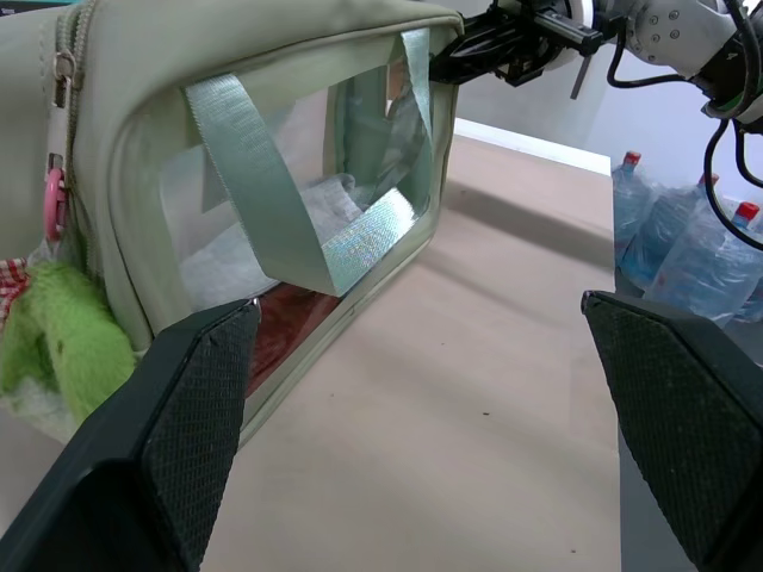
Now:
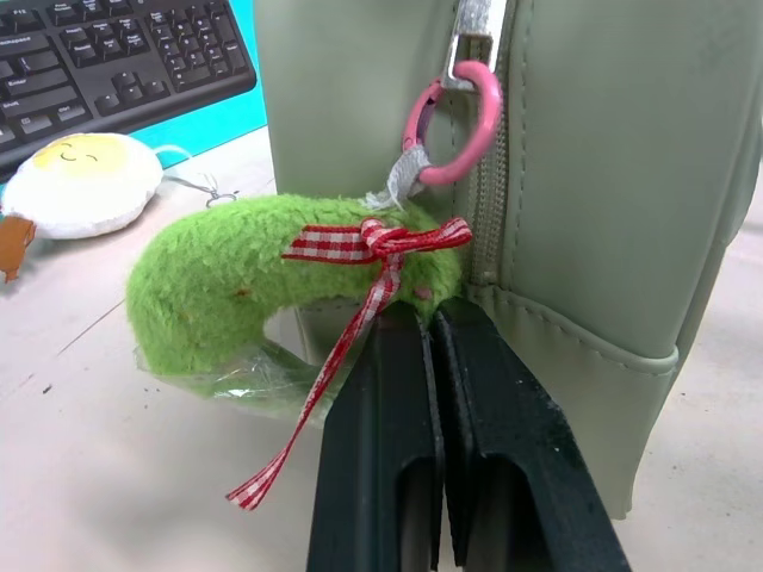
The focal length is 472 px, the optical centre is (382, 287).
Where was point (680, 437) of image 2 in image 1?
[305, 428]
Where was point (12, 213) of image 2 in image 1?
out of view
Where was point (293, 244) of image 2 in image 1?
out of view
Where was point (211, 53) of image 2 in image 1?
hidden
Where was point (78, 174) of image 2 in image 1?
out of view
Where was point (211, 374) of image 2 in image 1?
out of view
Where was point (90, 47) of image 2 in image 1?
out of view
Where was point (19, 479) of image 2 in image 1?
out of view
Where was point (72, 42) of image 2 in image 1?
out of view
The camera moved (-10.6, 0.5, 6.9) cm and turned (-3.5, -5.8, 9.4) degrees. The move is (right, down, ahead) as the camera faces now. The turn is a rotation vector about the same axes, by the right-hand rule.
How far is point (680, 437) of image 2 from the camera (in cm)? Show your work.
In image 1: (305, 428)
Lens distortion: small
Corrected for the turn = (305, 428) rotated by (3.5, 5.8, -9.4) degrees = (375, 403)
Disparity in x = 375 - 680 = -305 px
Pixels from centre = 375 - 382 = -7 px
Depth = (focal length * move right - pixels from centre * move ahead) / disparity = (472 * (-10.6) - (-7) * 6.9) / (-305) = (-5003.2 - (-48.3)) / (-305) = -4954.9 / (-305) = 16.2 cm
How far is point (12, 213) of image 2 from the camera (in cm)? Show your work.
In image 1: out of view, so can't triangulate
Depth ≈ 25.2 cm
